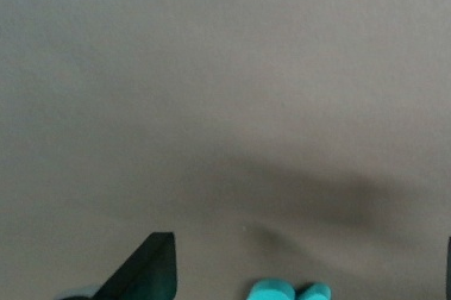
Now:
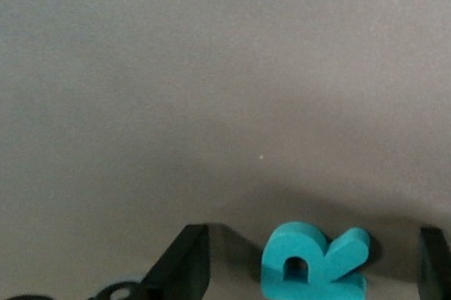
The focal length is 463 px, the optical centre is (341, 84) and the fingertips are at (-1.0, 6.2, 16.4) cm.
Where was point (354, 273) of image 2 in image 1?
out of view
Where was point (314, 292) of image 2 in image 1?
out of view
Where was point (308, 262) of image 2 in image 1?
out of view
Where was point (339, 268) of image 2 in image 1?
out of view
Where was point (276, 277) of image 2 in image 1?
out of view
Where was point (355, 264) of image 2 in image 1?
out of view
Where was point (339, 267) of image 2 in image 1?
out of view
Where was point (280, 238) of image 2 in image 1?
[258, 293]
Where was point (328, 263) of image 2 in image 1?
out of view
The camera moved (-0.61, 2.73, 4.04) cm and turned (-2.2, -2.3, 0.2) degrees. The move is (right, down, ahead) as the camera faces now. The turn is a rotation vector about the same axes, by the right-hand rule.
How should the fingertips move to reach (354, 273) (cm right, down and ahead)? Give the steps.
In image 1: out of view, so can't triangulate
Estimated depth ≈ 15.3 cm
Right of the camera = (x − centre x) × depth ÷ focal length = (354 − 341) × 15.3 ÷ 463 = 0.4 cm
Down from the camera = (y − centre y) × depth ÷ focal length = (273 − 84) × 15.3 ÷ 463 = 6.2 cm
From the fingertips = (right, down, depth) − fingertips = (0.4, 6.2, 15.3) − (-1.0, 6.2, 16.4) = (1.4, 0.0, -1.1) cm
Between the fingers? yes
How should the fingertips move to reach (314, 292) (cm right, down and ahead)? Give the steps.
In image 1: out of view, so can't triangulate
Estimated depth ≈ 14.8 cm
Right of the camera = (x − centre x) × depth ÷ focal length = (314 − 341) × 14.8 ÷ 463 = -0.9 cm
Down from the camera = (y − centre y) × depth ÷ focal length = (292 − 84) × 14.8 ÷ 463 = 6.6 cm
From the fingertips = (right, down, depth) − fingertips = (-0.9, 6.6, 14.8) − (-1.0, 6.2, 16.4) = (0.1, 0.4, -1.6) cm
Between the fingers? yes
